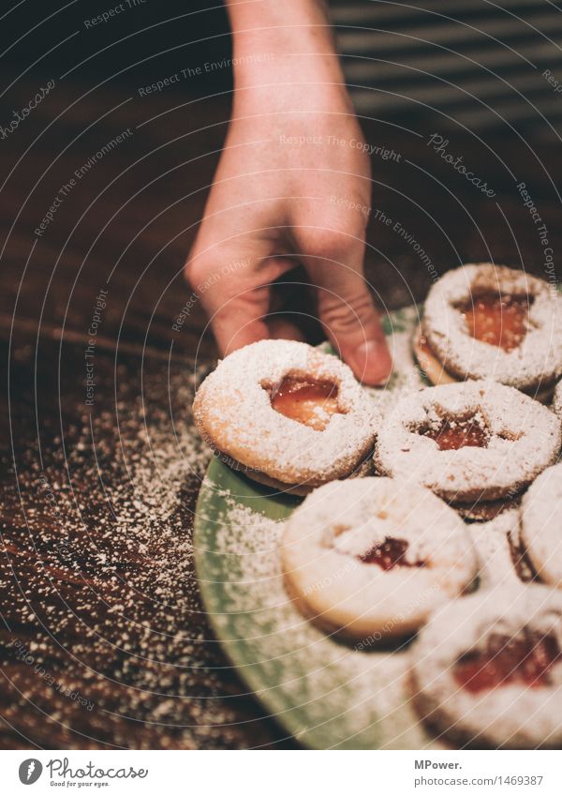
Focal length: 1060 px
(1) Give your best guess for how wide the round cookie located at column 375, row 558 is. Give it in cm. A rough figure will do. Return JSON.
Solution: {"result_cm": 6}
